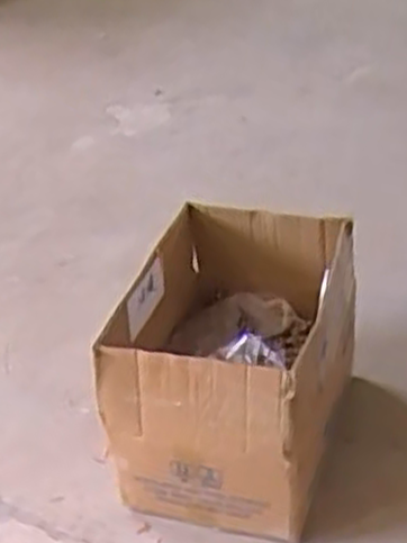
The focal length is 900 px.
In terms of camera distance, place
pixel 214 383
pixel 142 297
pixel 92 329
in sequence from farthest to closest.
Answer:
pixel 92 329 > pixel 142 297 > pixel 214 383

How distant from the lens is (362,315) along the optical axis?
1650 millimetres

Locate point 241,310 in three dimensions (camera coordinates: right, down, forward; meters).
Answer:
(0.060, 0.063, 1.427)

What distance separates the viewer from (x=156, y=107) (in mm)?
2302

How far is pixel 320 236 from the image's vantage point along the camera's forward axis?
134.7 centimetres

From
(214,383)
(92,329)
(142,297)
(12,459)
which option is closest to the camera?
(214,383)

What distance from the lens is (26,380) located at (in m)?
1.610

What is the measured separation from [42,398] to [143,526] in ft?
1.197

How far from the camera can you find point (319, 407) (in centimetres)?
121.9

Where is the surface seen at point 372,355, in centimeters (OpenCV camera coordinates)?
(29.9, 14.9, 157.1)

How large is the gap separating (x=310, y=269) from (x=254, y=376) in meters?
0.326

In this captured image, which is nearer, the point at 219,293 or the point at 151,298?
the point at 151,298

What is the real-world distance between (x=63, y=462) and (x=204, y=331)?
0.309 metres

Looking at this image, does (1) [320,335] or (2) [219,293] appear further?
(2) [219,293]

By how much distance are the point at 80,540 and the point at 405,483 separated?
49.9cm

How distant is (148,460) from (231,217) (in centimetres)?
41.0

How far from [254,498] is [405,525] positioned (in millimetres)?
276

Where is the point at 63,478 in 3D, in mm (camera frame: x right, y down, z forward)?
(-220, 325, 1391)

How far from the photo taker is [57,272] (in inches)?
74.54

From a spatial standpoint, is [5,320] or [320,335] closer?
[320,335]

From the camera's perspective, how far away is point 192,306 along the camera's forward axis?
1.484 meters

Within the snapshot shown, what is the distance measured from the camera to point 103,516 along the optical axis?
1304mm

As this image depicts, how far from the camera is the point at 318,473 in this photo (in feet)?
4.466
